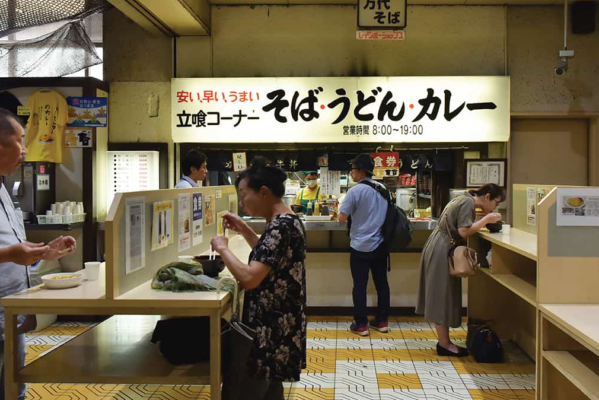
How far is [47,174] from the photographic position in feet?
19.2

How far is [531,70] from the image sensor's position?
6.34 m

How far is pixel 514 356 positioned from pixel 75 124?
4918 mm

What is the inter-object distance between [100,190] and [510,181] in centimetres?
470

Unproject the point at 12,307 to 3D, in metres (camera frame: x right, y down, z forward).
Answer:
(-1.27, 0.47, 2.41)

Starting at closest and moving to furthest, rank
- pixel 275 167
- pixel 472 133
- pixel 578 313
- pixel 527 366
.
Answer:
1. pixel 275 167
2. pixel 578 313
3. pixel 527 366
4. pixel 472 133

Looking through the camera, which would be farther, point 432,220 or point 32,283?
point 432,220

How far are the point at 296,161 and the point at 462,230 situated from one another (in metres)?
2.46

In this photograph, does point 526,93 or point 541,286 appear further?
point 526,93

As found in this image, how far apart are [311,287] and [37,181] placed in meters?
3.15

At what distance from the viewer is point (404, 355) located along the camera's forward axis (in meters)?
4.81

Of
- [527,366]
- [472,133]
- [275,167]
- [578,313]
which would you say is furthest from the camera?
[472,133]

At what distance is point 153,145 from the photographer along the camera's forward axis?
20.9 ft

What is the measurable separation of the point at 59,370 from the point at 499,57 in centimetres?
563

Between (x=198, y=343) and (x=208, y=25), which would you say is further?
(x=208, y=25)

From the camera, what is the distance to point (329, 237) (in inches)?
249

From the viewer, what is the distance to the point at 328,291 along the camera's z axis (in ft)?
20.6

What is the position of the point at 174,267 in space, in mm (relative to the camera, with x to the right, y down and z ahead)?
(-637, 343, 2798)

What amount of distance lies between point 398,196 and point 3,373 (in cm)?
475

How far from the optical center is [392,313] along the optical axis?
6.29m

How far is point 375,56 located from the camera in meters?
6.38

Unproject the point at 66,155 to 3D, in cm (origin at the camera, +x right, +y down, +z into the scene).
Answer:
(-253, -48, 596)

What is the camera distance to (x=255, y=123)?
6.19 metres
